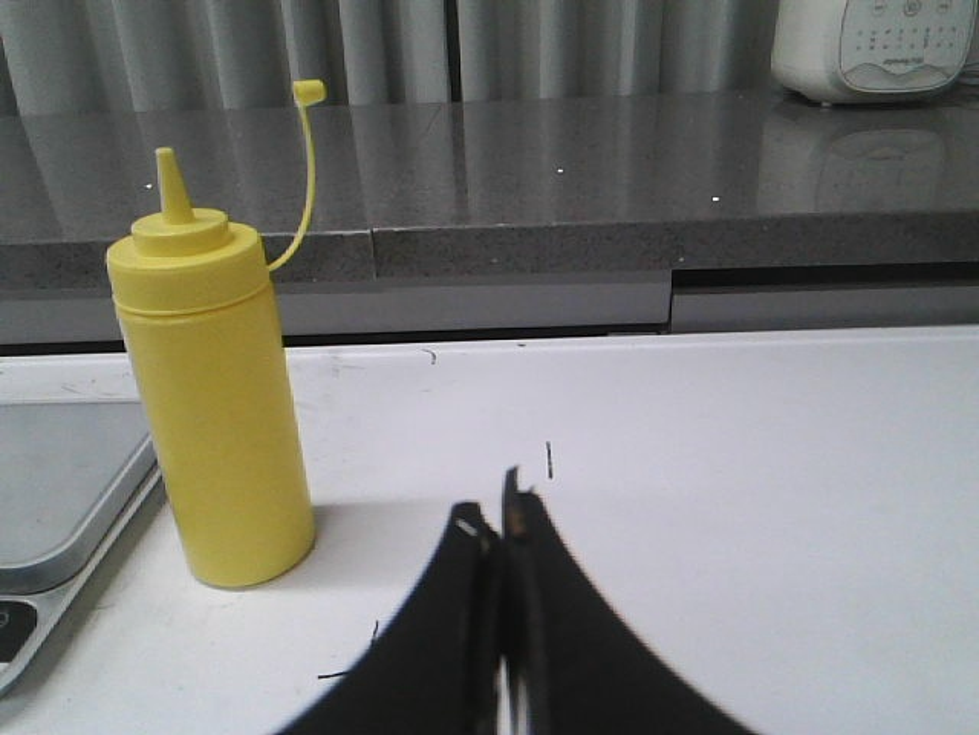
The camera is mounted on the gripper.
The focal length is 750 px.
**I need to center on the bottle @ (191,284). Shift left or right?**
left

